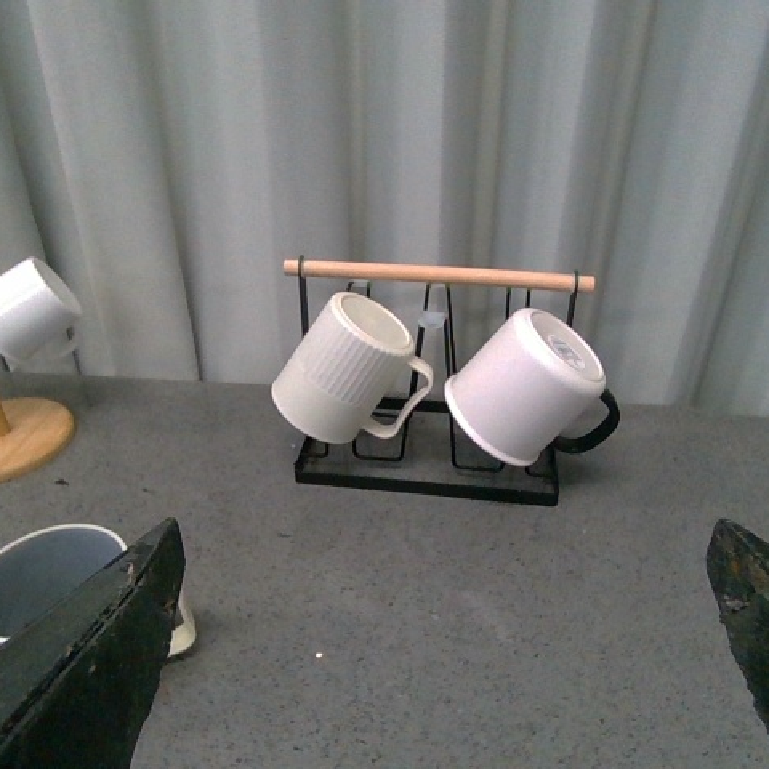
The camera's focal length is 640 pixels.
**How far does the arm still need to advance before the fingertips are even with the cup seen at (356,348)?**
345 mm

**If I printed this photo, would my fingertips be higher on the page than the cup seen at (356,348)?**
no

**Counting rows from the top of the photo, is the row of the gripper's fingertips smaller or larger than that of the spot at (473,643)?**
smaller

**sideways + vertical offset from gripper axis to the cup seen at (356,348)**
left 27 mm, then down 137 mm

